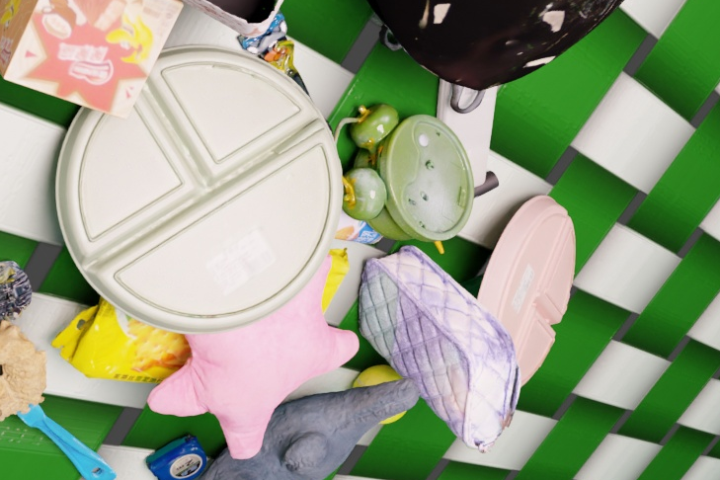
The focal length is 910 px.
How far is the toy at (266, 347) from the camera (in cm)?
77.2
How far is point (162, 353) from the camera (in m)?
0.782
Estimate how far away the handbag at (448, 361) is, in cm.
90.6
